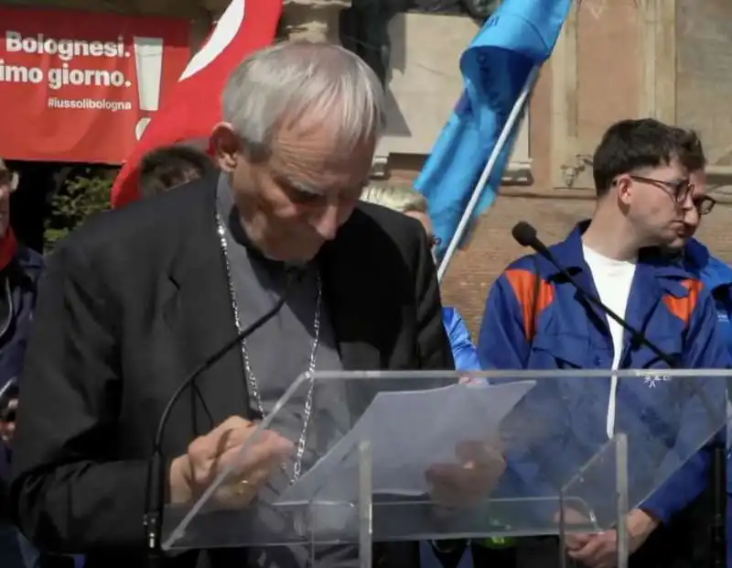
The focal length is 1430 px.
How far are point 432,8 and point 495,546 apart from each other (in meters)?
7.53

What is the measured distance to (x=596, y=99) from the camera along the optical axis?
34.1 feet

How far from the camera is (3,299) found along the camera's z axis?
3041 mm

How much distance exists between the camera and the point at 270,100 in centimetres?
185

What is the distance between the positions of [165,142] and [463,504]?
2501 mm

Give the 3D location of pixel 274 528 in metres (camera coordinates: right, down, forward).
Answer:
(-0.11, 0.30, 1.77)

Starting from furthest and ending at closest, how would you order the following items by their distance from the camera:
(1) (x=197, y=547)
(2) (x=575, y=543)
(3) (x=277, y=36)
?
(3) (x=277, y=36)
(2) (x=575, y=543)
(1) (x=197, y=547)

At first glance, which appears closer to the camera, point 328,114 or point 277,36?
point 328,114

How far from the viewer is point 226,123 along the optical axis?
1916 mm

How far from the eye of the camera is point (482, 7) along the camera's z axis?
961 centimetres

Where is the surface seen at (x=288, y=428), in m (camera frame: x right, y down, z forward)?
(-0.09, 0.17, 1.68)

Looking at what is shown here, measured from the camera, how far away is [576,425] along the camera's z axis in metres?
1.84

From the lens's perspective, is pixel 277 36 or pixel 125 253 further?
pixel 277 36

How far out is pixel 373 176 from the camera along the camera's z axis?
352 inches

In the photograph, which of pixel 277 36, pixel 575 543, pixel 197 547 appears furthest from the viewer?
pixel 277 36

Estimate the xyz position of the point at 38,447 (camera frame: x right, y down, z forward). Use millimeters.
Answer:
(-419, 209, 1837)

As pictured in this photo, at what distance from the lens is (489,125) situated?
4.34m

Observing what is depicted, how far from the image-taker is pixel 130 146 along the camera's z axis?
8.30 metres

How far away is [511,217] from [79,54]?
3.33m

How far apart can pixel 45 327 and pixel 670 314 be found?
1.58 metres

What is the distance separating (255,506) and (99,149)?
6.77m

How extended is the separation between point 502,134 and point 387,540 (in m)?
2.49
